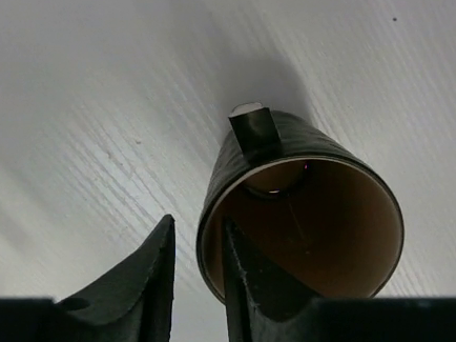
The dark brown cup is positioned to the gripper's right.
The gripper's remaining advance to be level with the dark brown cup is 0.025 meters.
